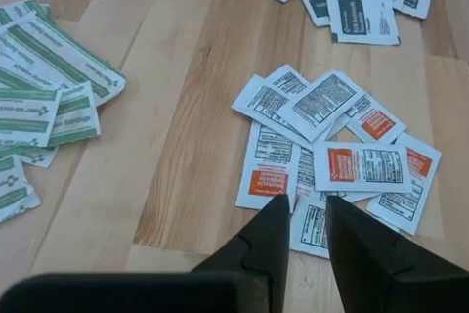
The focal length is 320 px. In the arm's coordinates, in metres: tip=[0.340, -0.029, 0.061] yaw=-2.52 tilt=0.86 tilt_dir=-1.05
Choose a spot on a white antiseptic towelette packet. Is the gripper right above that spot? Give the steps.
White antiseptic towelette packet: at (30, 40)
Spot straight below the gripper: (278, 249)
Offset right in the picture ≈ -0.166 m
Offset up in the picture ≈ 0.127 m
Picture right, in the arm's axes = (cos(yaw), sin(yaw)) = (cos(-2.52), sin(-2.52)) = (-0.813, -0.582)
Picture up, in the arm's axes = (-sin(yaw), cos(yaw)) = (0.582, -0.813)
Move = offset right × picture right + offset up × picture up = -0.166 × (-0.813, -0.582) + 0.127 × (0.582, -0.813) = (0.209, -0.007) m
New position = tip + move = (0.340, -0.029) + (0.209, -0.007) = (0.549, -0.036) m
Distance to move = √(0.209² + (-0.007)²) = 0.209 m
Lined up (within 0.02 m)? 0.209 ≥ 0.02, so no
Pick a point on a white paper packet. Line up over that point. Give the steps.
White paper packet: at (0, 195)
Spot straight below the gripper: (278, 249)
Offset right in the picture ≈ -0.151 m
Offset up in the picture ≈ 0.023 m
Picture right, in the arm's axes = (cos(yaw), sin(yaw)) = (cos(-2.52), sin(-2.52)) = (-0.813, -0.582)
Picture up, in the arm's axes = (-sin(yaw), cos(yaw)) = (0.582, -0.813)
Move = offset right × picture right + offset up × picture up = -0.151 × (-0.813, -0.582) + 0.023 × (0.582, -0.813) = (0.136, 0.069) m
New position = tip + move = (0.340, -0.029) + (0.136, 0.069) = (0.476, 0.040) m
Distance to move = √(0.136² + 0.069²) = 0.153 m
Lined up before the move (within 0.02 m)? 0.153 ≥ 0.02, so no
